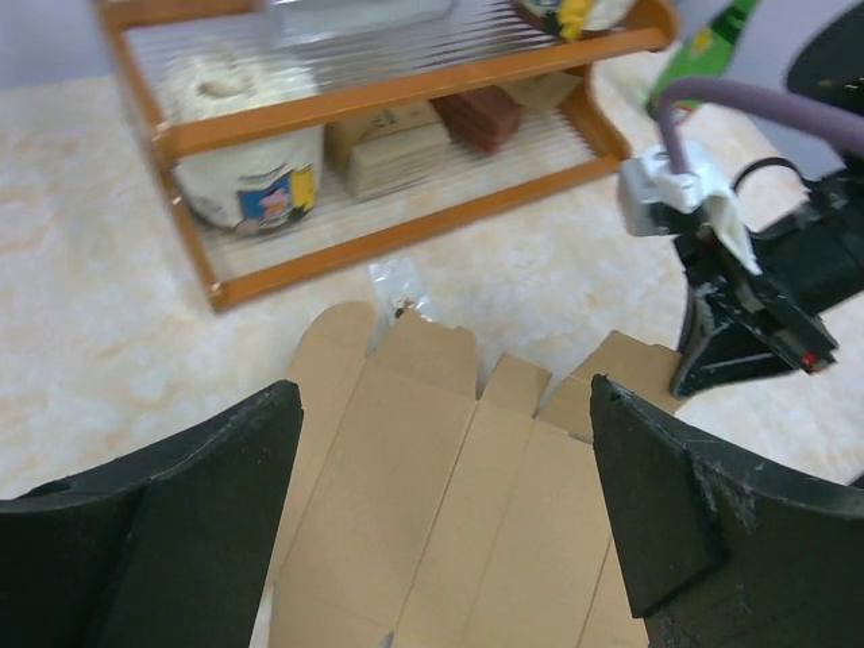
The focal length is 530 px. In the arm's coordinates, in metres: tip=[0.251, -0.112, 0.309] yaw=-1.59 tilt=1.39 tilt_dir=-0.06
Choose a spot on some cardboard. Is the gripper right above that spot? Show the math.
Cardboard: at (446, 525)
Where the gripper would land: (366, 527)
Offset right in the picture ~ 0.057 m
Offset up in the picture ~ 0.003 m
Picture right, in the arm's axes = (cos(yaw), sin(yaw)) = (cos(-1.59), sin(-1.59)) = (-0.019, -1.000)
Picture up, in the arm's axes = (-sin(yaw), cos(yaw)) = (1.000, -0.019)
Move = offset right * picture right + offset up * picture up = 0.057 * (-0.019, -1.000) + 0.003 * (1.000, -0.019) = (0.002, -0.057) m
Goal = tip + move = (0.251, -0.112) + (0.002, -0.057) = (0.253, -0.169) m
Length of the move = sqrt(0.002**2 + (-0.057)**2) = 0.057 m
Lined up (within 0.02 m)? 0.057 >= 0.02, so no
